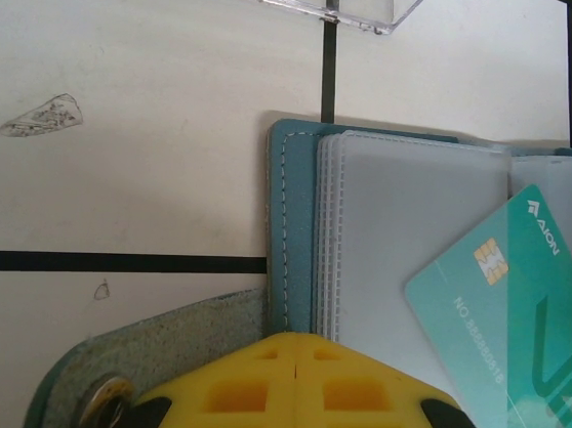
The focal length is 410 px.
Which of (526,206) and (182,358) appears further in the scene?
(526,206)

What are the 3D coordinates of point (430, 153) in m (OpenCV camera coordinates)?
(0.039, -0.016, 0.109)

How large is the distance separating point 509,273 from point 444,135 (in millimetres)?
44

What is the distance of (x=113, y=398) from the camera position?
0.080 meters

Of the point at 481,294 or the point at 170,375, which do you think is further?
the point at 481,294

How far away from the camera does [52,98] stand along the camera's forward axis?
0.084 metres

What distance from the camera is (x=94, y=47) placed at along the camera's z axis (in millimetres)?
87

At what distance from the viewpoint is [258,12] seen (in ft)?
0.334

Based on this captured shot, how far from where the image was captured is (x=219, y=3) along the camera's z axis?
98mm

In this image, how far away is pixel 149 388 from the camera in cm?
8.4

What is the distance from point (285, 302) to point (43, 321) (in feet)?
0.165

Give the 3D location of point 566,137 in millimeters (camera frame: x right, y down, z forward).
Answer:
(101, -27, 142)

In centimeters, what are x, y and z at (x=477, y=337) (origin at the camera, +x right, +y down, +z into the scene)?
(5.1, 3.3, 10.8)

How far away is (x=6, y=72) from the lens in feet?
0.266

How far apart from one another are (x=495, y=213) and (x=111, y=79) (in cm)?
10.4

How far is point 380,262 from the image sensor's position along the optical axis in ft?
0.329

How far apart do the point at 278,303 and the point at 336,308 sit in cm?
1.4

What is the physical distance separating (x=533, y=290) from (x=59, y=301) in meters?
0.122

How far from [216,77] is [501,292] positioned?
0.312 ft

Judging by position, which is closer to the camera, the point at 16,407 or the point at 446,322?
the point at 16,407

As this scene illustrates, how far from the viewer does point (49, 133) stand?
0.274 ft
